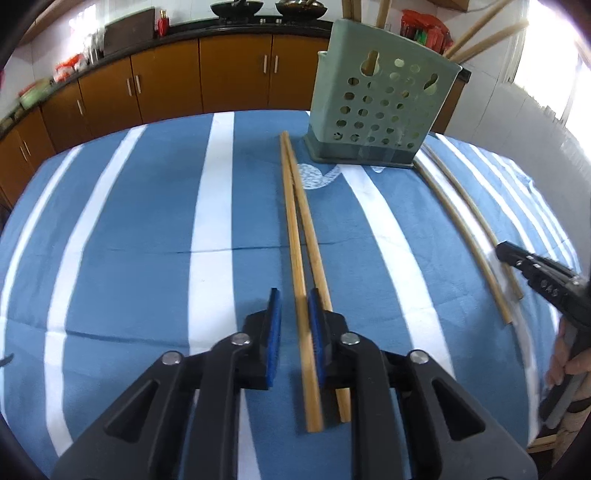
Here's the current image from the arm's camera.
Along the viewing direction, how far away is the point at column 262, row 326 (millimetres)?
89 mm

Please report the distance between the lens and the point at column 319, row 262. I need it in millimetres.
144 mm

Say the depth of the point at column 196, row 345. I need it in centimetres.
10.8 cm

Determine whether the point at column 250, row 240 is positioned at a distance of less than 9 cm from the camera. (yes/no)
no

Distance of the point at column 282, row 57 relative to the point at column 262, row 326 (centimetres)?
131.5 cm

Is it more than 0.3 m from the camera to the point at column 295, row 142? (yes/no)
no

